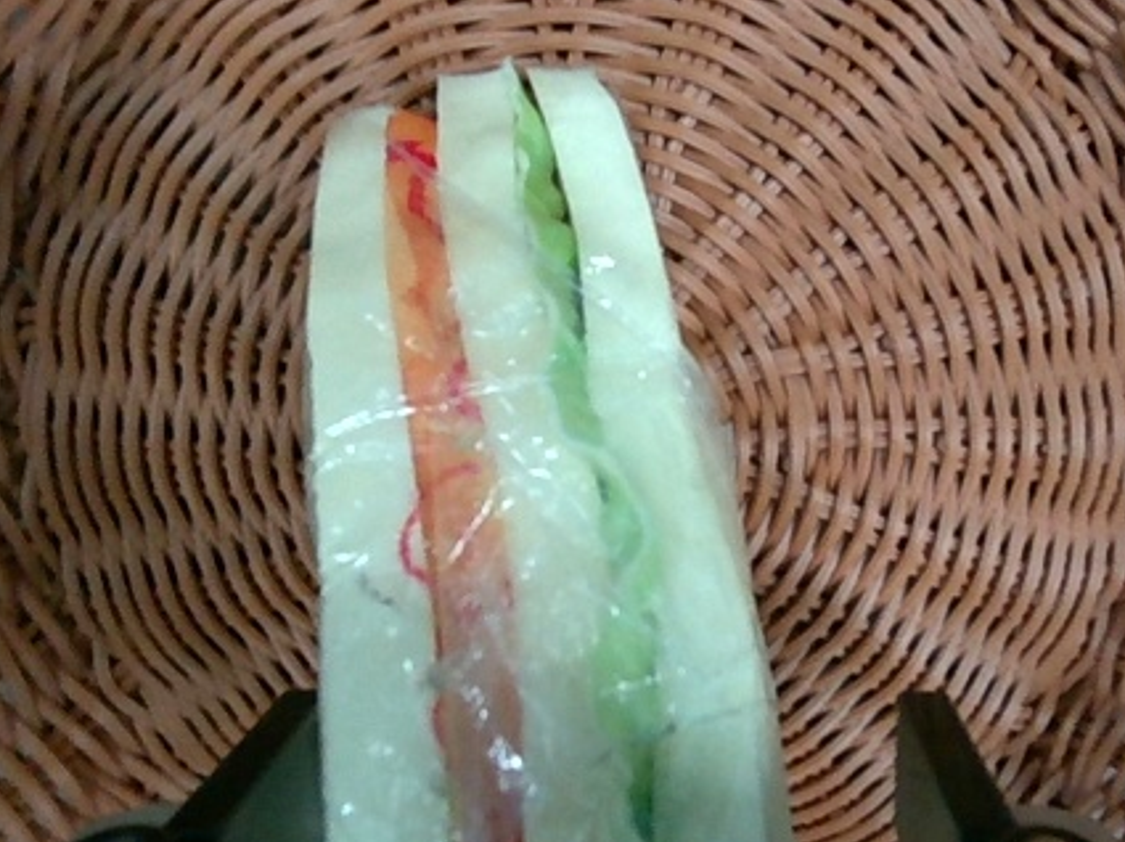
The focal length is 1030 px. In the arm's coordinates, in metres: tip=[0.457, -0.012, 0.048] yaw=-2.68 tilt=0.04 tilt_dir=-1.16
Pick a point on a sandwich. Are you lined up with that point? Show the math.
Sandwich: at (522, 583)
Going straight down, the gripper lands at: (624, 715)
Offset right in the image ≈ -0.008 m
Offset up in the image ≈ 0.036 m
Image right, in the arm's axes = (cos(yaw), sin(yaw)) = (cos(-2.68), sin(-2.68)) = (-0.895, -0.445)
Image up, in the arm's axes = (-sin(yaw), cos(yaw)) = (0.445, -0.895)
Move = offset right · image right + offset up · image up = -0.008 · (-0.895, -0.445) + 0.036 · (0.445, -0.895) = (0.023, -0.029) m
Target = tip + move = (0.457, -0.012) + (0.023, -0.029) = (0.480, -0.041) m
Distance to move = √(0.023² + (-0.029)²) = 0.037 m
Lined up (within 0.02 m)? 0.037 ≥ 0.02, so no
